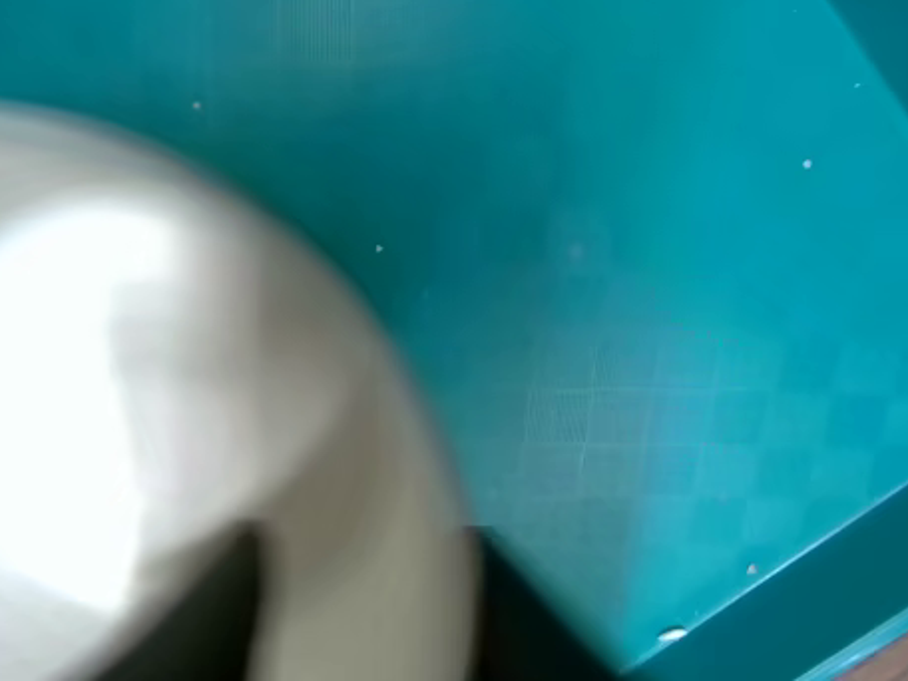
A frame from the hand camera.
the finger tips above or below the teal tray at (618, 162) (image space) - Below.
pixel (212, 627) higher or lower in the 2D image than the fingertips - Lower.
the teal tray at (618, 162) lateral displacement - Right: 5 cm.
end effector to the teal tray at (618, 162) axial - 5 cm.
